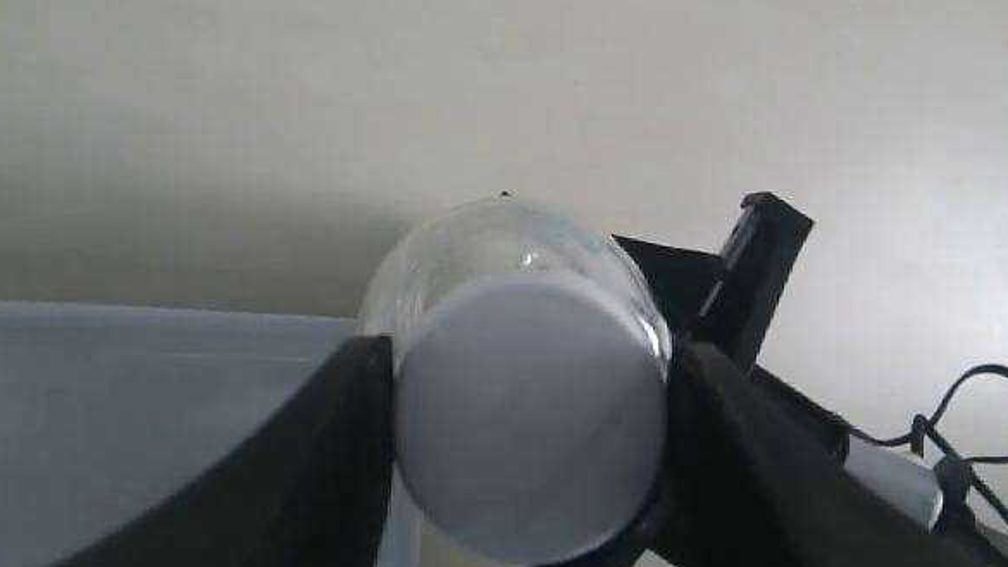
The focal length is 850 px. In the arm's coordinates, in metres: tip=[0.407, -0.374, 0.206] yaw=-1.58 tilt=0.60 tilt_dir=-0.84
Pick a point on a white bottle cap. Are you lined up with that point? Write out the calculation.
White bottle cap: at (531, 414)
Where the gripper would land, going straight down: (541, 405)
Error right in the image ≈ -0.010 m
Error up in the image ≈ 0.004 m
Image right, in the arm's axes = (cos(yaw), sin(yaw)) = (cos(-1.58), sin(-1.58)) = (-0.009, -1.000)
Image up, in the arm's axes = (-sin(yaw), cos(yaw)) = (1.000, -0.009)
Move = error right × image right + error up × image up = -0.010 × (-0.009, -1.000) + 0.004 × (1.000, -0.009) = (0.004, 0.010) m
New position = tip + move = (0.407, -0.374) + (0.004, 0.010) = (0.411, -0.364) m
Length of the move = √(0.004² + 0.010²) = 0.011 m
Lined up (within 0.02 m)? 0.011 < 0.02, so yes
